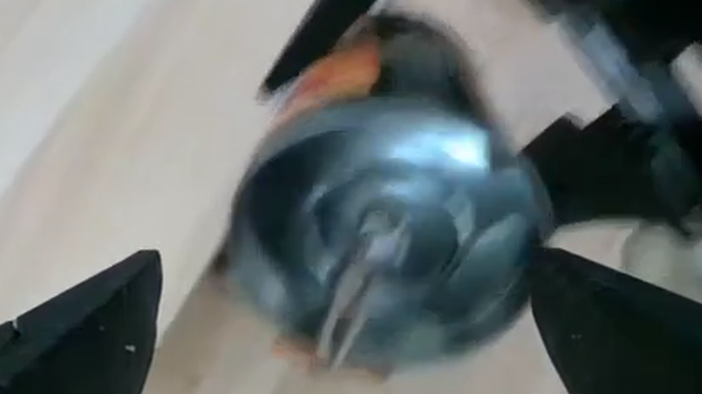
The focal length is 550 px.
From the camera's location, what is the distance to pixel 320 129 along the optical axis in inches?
4.90

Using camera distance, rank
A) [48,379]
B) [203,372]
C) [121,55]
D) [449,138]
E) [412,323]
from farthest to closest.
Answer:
[203,372]
[121,55]
[412,323]
[449,138]
[48,379]

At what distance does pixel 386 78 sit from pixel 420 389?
0.325m

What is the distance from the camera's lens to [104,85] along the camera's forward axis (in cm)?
27.9

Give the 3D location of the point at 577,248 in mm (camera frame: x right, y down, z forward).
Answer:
(177, 40, 459)

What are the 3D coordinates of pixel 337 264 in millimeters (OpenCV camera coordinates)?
(-4, 17, 138)

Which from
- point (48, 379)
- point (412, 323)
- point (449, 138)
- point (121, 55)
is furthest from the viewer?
point (121, 55)

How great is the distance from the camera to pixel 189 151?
0.277 m

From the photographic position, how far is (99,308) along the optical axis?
0.078 meters

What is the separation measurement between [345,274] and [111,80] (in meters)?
0.207

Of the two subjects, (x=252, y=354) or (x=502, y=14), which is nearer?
(x=252, y=354)

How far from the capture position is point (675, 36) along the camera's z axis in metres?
0.153

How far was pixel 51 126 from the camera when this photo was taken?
268 millimetres

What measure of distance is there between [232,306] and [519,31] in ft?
1.144

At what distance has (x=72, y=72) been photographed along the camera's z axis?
10.94 inches

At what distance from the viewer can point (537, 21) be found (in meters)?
0.515

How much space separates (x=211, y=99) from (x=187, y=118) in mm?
16

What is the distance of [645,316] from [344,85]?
0.080m

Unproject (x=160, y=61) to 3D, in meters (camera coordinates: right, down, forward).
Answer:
(-0.104, -0.074, 0.288)

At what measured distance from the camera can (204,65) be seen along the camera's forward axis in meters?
0.292

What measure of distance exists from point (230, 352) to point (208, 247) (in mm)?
154

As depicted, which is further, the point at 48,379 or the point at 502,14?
the point at 502,14

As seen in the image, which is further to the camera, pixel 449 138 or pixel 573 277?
pixel 449 138
